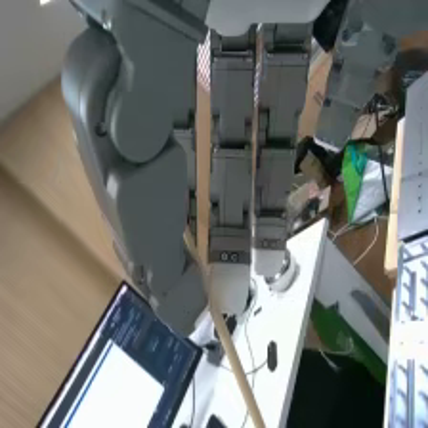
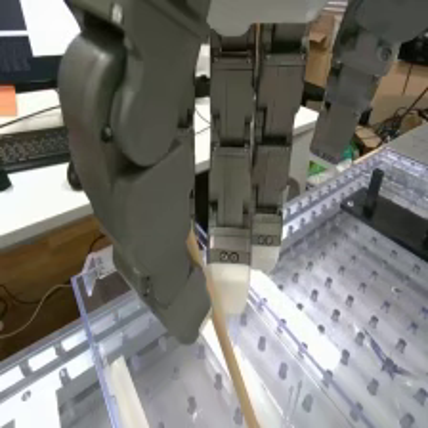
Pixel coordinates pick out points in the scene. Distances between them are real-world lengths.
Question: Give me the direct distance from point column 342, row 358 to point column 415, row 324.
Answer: Roughly 0.09 metres.

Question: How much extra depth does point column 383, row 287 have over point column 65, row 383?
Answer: Roughly 0.07 metres.

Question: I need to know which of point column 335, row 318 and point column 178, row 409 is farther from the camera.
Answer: Point column 335, row 318.

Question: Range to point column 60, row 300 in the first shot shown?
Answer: Roughly 2.27 metres.

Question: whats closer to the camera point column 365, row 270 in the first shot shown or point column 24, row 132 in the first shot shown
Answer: Point column 365, row 270 in the first shot shown.

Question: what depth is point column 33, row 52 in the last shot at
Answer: Roughly 0.69 metres.

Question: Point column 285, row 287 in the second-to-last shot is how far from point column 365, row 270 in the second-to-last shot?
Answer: Roughly 1.10 metres.

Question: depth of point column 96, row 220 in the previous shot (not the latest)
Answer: Roughly 2.44 metres.

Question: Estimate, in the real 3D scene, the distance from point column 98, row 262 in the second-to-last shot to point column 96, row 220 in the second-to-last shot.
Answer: Roughly 0.30 metres.

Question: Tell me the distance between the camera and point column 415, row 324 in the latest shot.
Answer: Roughly 0.25 metres.

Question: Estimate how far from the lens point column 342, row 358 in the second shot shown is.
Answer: Roughly 0.23 metres.

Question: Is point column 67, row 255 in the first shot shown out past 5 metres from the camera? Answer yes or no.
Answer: No.

